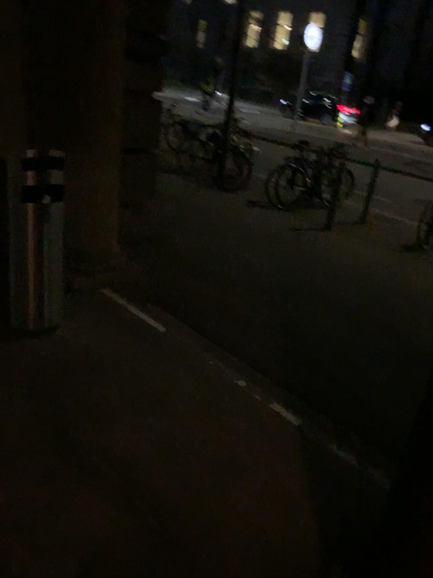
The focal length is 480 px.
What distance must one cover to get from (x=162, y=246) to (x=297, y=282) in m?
1.45

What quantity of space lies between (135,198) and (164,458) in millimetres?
3319

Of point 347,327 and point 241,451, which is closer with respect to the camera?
point 241,451

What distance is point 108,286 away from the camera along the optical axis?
3533 millimetres

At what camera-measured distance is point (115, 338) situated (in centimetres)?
288

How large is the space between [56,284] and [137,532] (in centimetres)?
146

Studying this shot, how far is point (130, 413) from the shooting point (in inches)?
89.1

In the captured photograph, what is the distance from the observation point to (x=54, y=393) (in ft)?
7.60

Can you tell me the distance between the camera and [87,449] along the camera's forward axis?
201cm

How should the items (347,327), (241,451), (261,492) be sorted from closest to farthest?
1. (261,492)
2. (241,451)
3. (347,327)

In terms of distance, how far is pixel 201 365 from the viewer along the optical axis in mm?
2738

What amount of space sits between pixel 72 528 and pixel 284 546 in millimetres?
751

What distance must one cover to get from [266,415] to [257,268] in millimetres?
2586

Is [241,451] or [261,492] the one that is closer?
[261,492]

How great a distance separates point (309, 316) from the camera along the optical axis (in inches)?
157

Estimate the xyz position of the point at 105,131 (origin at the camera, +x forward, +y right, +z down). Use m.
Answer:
(3.12, -0.72, -0.99)

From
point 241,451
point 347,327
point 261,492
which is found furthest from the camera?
point 347,327

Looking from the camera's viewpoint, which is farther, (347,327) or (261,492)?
(347,327)

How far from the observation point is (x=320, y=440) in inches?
89.4

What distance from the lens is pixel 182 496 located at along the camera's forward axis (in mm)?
1843

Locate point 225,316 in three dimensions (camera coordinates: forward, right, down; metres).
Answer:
(3.77, 0.08, 0.26)

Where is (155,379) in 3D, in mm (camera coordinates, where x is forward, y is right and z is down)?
(2547, -321, 515)

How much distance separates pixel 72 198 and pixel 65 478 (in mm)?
2086
